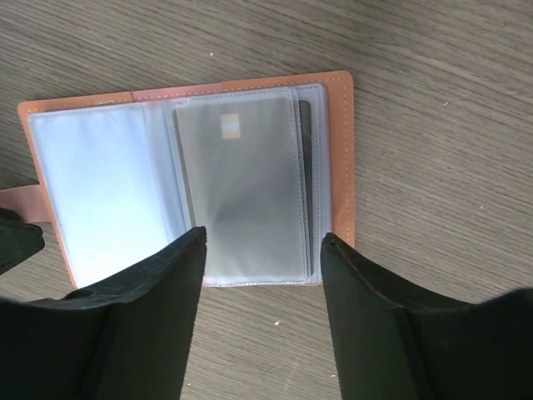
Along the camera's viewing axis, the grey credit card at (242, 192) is 15 cm out.
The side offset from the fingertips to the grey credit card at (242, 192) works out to 1 cm left.
